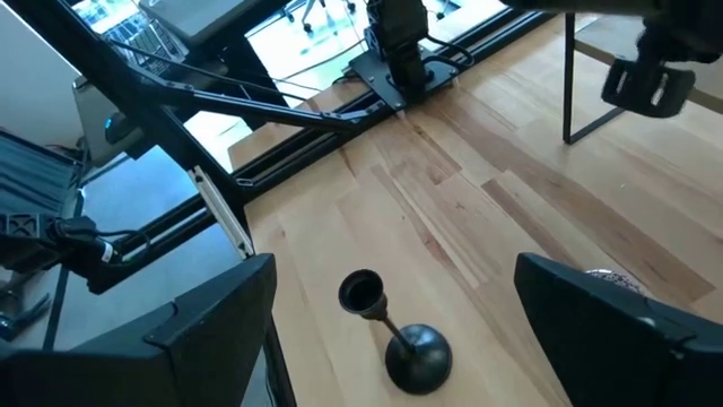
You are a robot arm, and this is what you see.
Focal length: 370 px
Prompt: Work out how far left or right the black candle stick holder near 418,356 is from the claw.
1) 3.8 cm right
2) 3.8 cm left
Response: 1

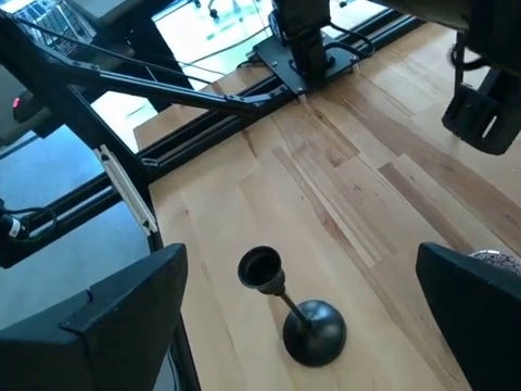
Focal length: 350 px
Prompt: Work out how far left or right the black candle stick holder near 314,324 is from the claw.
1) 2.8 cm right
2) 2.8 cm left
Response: 1

